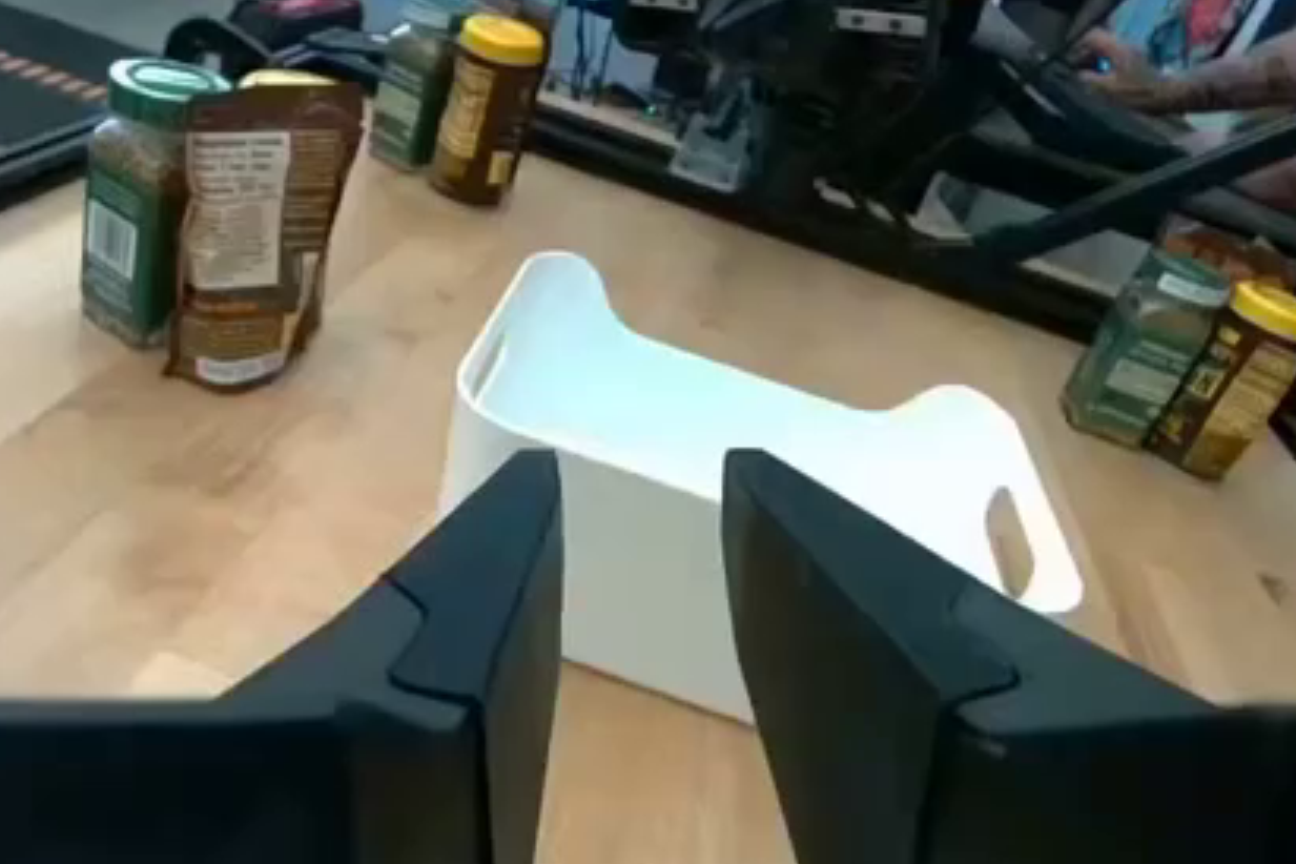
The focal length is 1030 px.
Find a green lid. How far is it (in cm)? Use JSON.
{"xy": [152, 83], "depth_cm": 37.2}
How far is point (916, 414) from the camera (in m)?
0.407
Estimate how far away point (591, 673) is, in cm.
32.6
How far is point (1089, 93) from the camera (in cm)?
108.0
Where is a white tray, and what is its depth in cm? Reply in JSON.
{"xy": [575, 386], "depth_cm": 40.4}
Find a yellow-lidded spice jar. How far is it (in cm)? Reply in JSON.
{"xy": [1247, 370], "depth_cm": 54.8}
